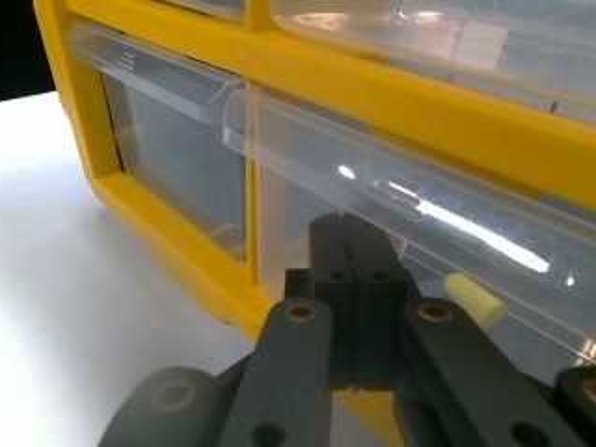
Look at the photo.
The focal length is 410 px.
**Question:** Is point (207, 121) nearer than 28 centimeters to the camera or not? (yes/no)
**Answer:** yes

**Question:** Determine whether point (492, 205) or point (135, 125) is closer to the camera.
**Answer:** point (492, 205)

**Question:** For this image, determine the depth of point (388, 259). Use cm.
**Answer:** 8.2

